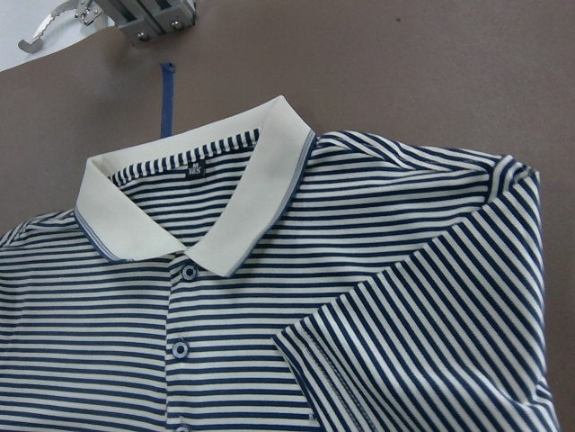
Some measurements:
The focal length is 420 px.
the collar located at x=114, y=224 observed depth: 30.1 centimetres.
the collar located at x=114, y=224 width: 16.1 centimetres.
estimated depth of the shirt located at x=248, y=272: 26.9 centimetres.
